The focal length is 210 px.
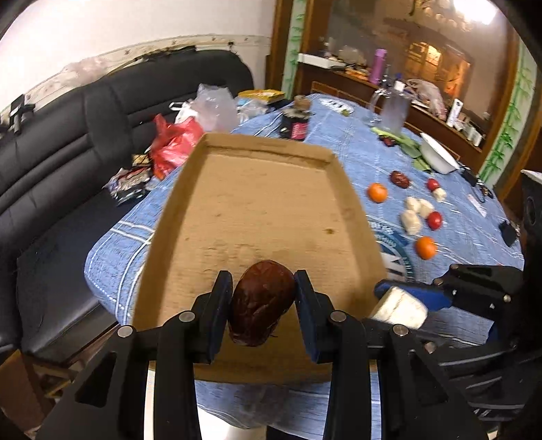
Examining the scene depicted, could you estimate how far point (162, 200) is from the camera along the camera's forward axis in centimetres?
23.7

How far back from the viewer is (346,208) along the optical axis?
26.3 centimetres

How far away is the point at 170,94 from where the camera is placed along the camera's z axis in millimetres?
835

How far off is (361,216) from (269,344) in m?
0.168

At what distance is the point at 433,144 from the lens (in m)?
0.469

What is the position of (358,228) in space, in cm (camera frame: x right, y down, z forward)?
(10.1, 1.0, 23.2)

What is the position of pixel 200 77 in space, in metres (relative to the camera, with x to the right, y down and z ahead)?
(-0.376, -0.779, 0.920)

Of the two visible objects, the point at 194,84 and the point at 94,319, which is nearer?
the point at 94,319

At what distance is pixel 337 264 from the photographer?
0.214m

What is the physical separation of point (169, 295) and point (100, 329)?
57.6 cm

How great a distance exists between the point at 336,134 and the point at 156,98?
2.828 feet

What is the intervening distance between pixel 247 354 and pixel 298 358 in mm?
41

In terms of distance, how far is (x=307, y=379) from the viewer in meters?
0.106

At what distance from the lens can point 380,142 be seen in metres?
0.483

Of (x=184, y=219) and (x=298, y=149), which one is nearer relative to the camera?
(x=184, y=219)

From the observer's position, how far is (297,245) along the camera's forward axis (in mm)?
220

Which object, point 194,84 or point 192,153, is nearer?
point 192,153

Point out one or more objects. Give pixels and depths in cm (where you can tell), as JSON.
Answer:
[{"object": "shallow cardboard tray", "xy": [259, 209], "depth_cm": 24.7}, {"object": "black sofa", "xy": [66, 150]}, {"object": "jar", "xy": [297, 121], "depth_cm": 37.1}, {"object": "white bowl", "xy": [440, 157], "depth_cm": 40.2}, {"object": "blue tablecloth", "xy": [462, 209]}, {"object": "glass jug", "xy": [393, 111]}]
